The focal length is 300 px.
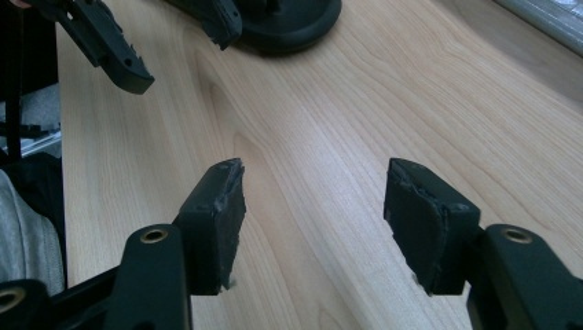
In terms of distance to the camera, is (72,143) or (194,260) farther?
(72,143)

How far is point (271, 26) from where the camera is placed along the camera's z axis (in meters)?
0.251

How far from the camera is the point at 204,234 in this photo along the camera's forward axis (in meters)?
0.069

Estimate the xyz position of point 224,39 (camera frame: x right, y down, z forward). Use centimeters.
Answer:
(-3.9, -7.4, 17.6)

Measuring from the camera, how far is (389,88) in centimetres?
22.3

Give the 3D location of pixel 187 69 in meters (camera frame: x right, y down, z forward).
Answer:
(-0.090, -0.083, 0.260)

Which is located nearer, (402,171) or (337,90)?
(402,171)

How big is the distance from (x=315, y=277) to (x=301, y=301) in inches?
0.57

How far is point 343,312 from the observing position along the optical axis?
15.1 cm

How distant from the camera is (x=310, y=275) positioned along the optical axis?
162mm

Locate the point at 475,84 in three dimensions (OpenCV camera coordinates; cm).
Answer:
(13.4, -5.8, 21.6)

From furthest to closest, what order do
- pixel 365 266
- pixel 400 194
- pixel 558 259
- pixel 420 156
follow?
1. pixel 420 156
2. pixel 365 266
3. pixel 400 194
4. pixel 558 259

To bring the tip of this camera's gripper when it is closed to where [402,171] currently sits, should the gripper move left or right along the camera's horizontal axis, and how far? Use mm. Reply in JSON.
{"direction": "right", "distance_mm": 25}

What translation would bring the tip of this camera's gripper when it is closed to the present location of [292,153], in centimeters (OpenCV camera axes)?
(-0.8, -1.4, 9.1)

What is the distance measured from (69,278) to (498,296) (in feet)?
0.703

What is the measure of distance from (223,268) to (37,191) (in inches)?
8.88

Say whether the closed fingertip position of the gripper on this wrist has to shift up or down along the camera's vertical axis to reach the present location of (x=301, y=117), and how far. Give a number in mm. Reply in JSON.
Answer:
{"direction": "up", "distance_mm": 41}

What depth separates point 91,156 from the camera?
22.4 cm

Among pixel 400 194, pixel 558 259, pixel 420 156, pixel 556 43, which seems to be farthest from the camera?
pixel 556 43

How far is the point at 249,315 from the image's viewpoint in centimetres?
15.6

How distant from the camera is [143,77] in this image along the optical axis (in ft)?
0.443

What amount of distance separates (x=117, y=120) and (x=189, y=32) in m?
0.112

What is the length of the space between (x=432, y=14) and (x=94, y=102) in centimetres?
30.2

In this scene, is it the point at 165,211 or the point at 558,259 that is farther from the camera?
the point at 165,211

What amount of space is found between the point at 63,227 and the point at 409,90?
264mm

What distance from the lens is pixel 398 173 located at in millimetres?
93

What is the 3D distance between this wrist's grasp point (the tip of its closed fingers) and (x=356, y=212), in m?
0.075
